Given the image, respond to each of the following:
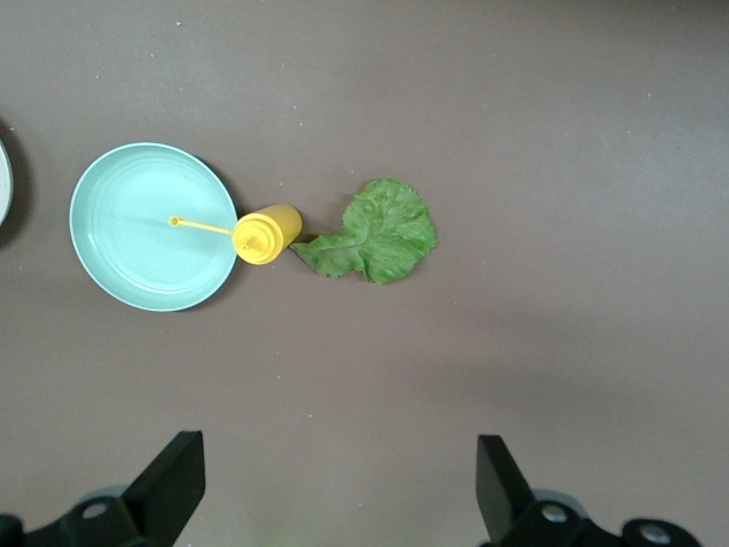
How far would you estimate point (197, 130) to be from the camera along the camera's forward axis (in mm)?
550

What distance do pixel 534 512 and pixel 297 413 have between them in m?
0.546

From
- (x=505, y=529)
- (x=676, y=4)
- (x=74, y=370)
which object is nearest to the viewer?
(x=505, y=529)

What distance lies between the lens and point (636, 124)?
0.531 meters

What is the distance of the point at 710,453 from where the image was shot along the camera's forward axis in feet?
2.009

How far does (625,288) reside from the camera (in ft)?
1.870

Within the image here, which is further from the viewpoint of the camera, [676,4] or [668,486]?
[668,486]

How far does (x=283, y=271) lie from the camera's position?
0.581 metres

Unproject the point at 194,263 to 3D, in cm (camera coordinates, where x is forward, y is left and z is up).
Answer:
(57.5, 20.8, 1.2)

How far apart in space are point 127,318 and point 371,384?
1.066 feet

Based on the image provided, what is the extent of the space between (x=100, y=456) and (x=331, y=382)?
33.9 cm

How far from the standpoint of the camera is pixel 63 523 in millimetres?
104

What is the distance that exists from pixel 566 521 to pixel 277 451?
0.587 m

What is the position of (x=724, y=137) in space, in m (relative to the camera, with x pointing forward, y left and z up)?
(0.531, -0.421, 0.158)

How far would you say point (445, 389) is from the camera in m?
0.605

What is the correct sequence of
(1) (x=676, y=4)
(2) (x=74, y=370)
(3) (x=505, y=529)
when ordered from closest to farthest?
(3) (x=505, y=529)
(1) (x=676, y=4)
(2) (x=74, y=370)

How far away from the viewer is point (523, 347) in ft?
1.936

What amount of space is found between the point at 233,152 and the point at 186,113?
6.9cm

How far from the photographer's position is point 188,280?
579 millimetres

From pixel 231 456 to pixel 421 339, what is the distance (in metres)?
0.305

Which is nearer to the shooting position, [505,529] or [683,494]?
[505,529]

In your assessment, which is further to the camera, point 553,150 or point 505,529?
point 553,150

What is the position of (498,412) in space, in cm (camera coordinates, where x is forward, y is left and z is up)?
(61.0, -17.7, -18.4)
